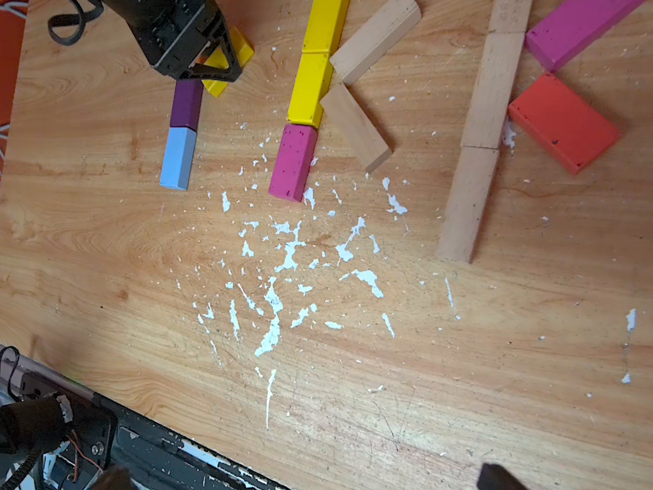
- Applying a synthetic depth-of-field filter focused right near the lens, which would lose less detail, the light blue block at (179, 152) or the red block at (549, 109)?
- The red block.
- Moving straight from the camera at a steady speed, which of the light blue block at (179, 152) or the red block at (549, 109) would be reached later?
- The light blue block.
- Making a two-panel strip of the red block at (549, 109) and the light blue block at (179, 152) arranged as they are in the photo, which panel goes on the left, the light blue block at (179, 152) or the red block at (549, 109)?
- The light blue block.
- A sideways reach starts at the yellow block at (314, 68) and ends at the red block at (549, 109). Which image direction is that, left or right?
- Right.
